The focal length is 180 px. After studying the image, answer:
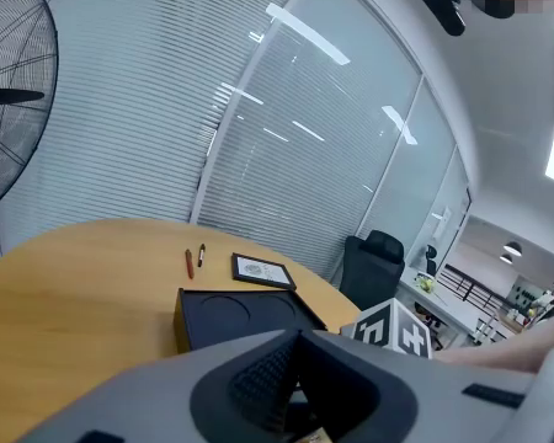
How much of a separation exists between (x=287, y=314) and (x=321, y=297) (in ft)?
0.961

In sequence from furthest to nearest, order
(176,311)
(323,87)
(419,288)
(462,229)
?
(462,229), (419,288), (323,87), (176,311)

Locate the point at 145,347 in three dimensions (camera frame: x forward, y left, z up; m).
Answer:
(0.217, 0.205, -0.185)

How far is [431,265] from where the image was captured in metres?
1.878

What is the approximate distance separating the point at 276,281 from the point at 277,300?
200 mm

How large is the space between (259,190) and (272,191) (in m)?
0.072

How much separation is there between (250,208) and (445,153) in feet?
6.805

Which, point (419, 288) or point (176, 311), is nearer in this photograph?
point (176, 311)

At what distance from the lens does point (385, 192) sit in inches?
50.64

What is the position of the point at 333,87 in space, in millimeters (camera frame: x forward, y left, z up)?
(870, -283, 725)

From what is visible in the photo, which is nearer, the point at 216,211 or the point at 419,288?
the point at 216,211

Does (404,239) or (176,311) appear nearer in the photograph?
(176,311)

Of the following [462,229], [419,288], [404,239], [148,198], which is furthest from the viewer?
[462,229]

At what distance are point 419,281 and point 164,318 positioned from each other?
1.684 metres

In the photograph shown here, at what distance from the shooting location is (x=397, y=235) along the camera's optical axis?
1564 millimetres

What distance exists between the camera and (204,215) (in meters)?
0.869

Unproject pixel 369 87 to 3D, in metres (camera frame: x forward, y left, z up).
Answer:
(0.937, -0.542, 0.833)

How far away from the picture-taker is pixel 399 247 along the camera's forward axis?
113.9cm

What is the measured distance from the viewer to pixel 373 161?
3.744 ft

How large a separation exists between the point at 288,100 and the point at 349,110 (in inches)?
14.83

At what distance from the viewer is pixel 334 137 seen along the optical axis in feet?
3.203

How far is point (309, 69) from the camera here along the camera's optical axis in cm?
79.4

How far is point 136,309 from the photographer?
276 millimetres
